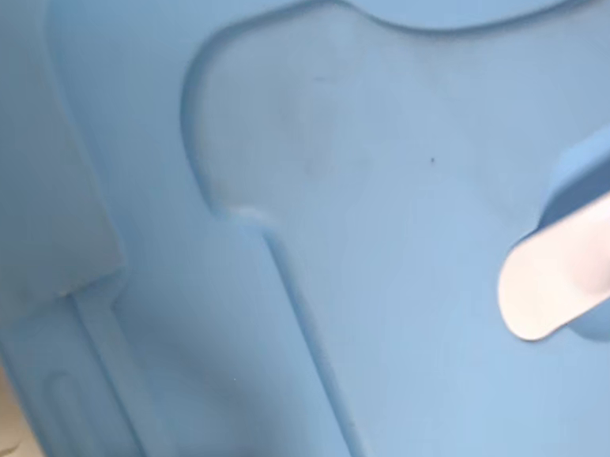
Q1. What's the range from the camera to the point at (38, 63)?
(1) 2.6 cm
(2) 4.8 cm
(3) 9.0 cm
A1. 3

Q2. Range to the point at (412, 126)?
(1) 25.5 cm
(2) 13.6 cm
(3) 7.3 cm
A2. 2

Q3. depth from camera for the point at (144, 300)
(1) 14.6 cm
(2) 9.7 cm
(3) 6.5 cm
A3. 2

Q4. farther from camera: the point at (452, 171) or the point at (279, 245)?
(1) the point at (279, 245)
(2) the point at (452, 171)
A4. 2

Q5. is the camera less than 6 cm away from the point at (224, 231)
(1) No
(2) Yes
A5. 1

